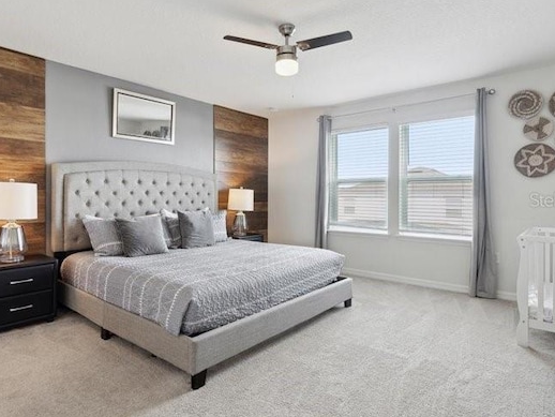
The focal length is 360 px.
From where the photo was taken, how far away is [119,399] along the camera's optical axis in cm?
206

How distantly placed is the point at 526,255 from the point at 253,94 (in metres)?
3.50

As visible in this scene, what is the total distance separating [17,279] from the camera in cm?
296

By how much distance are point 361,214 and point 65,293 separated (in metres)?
3.83

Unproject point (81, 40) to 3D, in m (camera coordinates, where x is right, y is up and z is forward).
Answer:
(-1.72, 1.48, 3.04)

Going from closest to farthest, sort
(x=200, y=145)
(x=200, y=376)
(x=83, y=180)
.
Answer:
(x=200, y=376)
(x=83, y=180)
(x=200, y=145)

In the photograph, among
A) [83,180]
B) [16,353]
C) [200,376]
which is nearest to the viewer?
[200,376]

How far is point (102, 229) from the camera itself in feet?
11.3

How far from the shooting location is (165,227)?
13.1 feet

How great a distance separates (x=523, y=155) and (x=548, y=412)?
2.85m

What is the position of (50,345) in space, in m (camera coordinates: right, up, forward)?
(-1.75, -1.06, 2.73)

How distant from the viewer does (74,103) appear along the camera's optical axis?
12.1 ft

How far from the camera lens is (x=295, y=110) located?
5728 mm

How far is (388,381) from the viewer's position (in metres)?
2.32

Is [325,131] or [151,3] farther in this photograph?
[325,131]

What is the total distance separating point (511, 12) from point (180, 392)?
3.45 meters

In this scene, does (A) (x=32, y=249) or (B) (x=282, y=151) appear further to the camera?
(B) (x=282, y=151)

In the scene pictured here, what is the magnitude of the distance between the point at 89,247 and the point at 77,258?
47 cm

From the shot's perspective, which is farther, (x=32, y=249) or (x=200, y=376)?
(x=32, y=249)

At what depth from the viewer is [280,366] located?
248cm

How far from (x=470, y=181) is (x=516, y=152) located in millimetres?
559

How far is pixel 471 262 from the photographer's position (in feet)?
13.9

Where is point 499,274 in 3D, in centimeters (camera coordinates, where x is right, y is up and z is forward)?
(253, -75, 416)
